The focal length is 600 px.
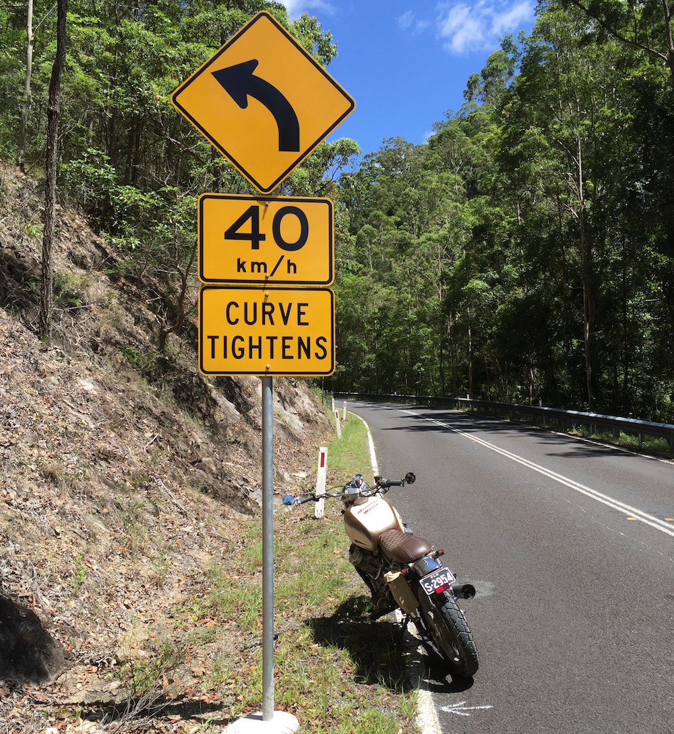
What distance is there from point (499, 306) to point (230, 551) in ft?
104

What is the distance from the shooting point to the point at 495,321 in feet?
123

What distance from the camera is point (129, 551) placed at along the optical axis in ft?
18.7

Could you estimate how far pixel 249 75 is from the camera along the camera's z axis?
11.4 feet

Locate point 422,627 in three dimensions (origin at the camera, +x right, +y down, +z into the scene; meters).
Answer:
(0.62, 1.89, 4.38)

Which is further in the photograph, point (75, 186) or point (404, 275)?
point (404, 275)

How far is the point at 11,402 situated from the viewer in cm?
619

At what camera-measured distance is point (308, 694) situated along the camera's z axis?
3.86 m

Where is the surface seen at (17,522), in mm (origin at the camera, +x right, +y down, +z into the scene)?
(-2553, 1240, 4816)

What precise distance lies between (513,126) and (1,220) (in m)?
25.5

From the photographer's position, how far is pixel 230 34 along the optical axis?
42.8ft

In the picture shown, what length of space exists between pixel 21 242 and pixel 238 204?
736cm

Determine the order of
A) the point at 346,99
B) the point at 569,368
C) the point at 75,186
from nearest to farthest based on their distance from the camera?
the point at 346,99, the point at 75,186, the point at 569,368

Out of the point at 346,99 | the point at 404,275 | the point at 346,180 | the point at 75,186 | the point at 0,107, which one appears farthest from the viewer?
the point at 404,275

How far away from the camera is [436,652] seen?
460 cm

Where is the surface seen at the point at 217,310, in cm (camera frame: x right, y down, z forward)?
(-66, -31, 333)

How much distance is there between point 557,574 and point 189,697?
160 inches

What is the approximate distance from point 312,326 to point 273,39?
1665 mm

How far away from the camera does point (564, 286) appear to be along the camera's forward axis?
3005 centimetres

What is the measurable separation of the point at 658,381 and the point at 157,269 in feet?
77.7

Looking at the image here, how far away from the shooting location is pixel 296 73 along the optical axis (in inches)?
137

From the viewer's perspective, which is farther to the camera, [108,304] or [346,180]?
[346,180]

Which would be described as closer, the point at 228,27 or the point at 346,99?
the point at 346,99
